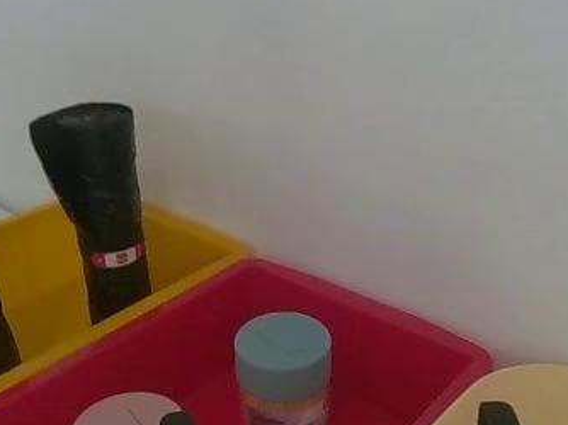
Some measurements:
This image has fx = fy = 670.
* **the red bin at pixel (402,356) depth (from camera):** 366mm
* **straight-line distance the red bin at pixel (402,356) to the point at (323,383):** 61mm
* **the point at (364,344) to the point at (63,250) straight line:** 263mm
